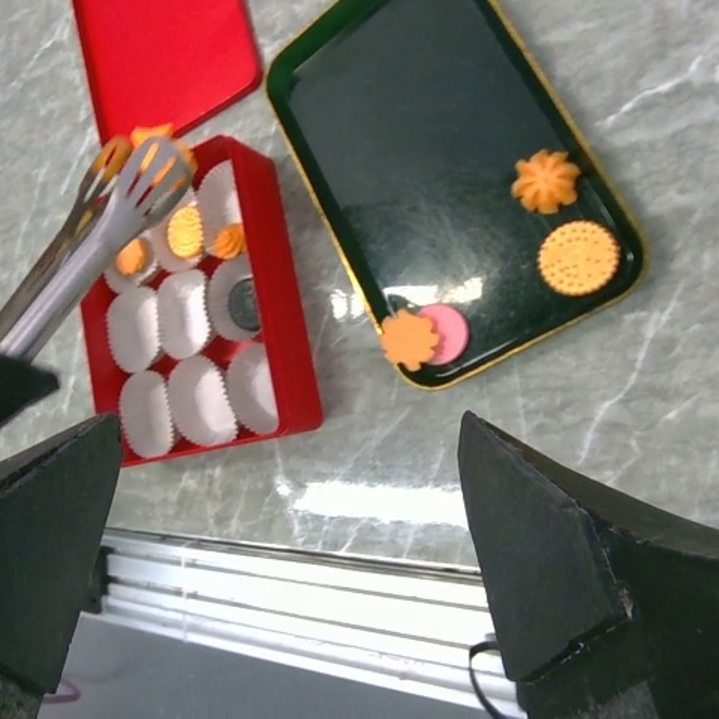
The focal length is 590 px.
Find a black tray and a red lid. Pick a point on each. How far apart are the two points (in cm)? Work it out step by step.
Black tray: pixel (415, 167), depth ≈ 45.2 cm
Red lid: pixel (159, 60), depth ≈ 59.0 cm
Difference across the image ≈ 27.8 cm
Depth difference = 59.0 - 45.2 = 13.8 cm
Distance = sqrt(difference across the image^2 + depth difference^2) = sqrt(27.8^2 + 13.8^2) = 31.0 cm
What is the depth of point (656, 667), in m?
0.07
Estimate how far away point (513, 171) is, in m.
0.41
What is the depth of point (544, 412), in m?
0.41
